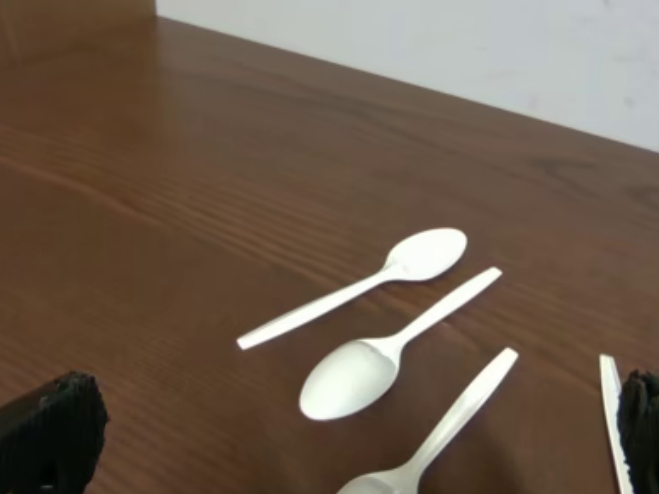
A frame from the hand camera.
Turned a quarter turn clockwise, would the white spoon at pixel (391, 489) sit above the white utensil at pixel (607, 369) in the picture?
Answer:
yes
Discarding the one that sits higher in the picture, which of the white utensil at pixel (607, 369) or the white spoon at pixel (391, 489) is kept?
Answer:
the white spoon
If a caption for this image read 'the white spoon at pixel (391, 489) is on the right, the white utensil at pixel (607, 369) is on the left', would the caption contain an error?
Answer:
yes
